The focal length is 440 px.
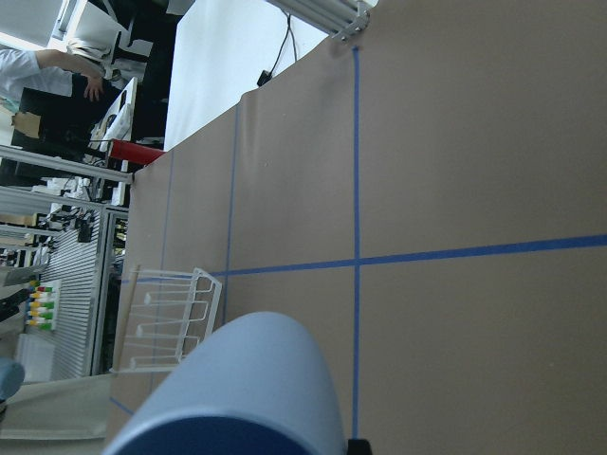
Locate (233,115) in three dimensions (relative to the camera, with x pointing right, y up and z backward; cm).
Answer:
(-16.4, 26.0, -102.7)

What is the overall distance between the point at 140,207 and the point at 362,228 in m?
1.10

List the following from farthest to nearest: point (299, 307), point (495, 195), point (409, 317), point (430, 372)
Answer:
1. point (299, 307)
2. point (409, 317)
3. point (430, 372)
4. point (495, 195)

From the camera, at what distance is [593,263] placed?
390 mm

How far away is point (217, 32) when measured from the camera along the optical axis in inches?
57.19

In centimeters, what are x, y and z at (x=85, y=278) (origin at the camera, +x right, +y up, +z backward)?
(-109.5, -26.3, -219.8)

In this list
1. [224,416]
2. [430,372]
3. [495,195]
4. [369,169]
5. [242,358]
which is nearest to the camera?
[224,416]

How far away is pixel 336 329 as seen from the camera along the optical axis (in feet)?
2.12

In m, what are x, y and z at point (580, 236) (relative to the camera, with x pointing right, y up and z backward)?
(0.255, -0.010, -0.402)

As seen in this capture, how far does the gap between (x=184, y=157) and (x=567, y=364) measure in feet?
3.53

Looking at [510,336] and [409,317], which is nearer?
[510,336]

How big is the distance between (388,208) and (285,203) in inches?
9.87

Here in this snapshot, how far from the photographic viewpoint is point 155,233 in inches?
53.38

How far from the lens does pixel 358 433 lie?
1.908 ft

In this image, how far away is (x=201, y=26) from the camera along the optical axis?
1.59 metres

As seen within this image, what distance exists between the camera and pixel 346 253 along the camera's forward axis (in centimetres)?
65.1

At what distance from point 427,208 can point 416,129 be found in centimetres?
11.0

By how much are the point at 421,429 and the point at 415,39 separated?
1.649 ft

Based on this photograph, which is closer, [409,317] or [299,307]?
[409,317]

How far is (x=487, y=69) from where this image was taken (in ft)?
1.66

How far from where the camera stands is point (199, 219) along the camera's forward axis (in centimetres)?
110.0

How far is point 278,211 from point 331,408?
2.273 ft

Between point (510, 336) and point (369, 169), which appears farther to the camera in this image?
point (369, 169)
